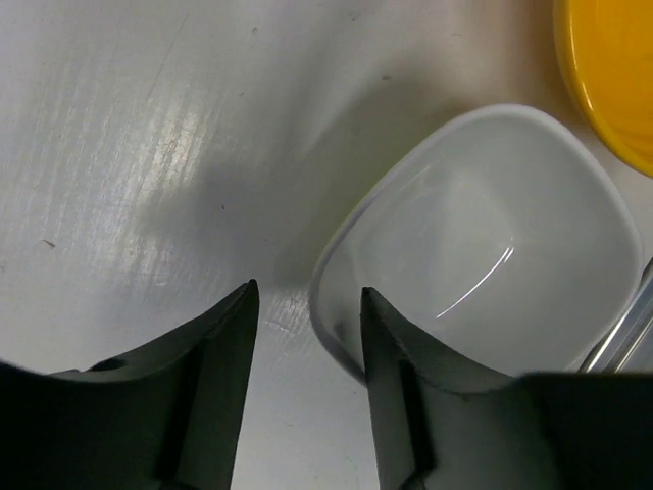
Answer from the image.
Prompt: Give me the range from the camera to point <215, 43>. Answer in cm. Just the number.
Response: 14

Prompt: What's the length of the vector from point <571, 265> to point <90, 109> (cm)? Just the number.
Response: 19

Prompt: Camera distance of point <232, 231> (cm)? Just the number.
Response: 16

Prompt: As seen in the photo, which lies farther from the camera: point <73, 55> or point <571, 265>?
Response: point <571, 265>

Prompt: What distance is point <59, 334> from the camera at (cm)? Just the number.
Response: 16

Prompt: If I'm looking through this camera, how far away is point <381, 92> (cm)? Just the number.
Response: 15

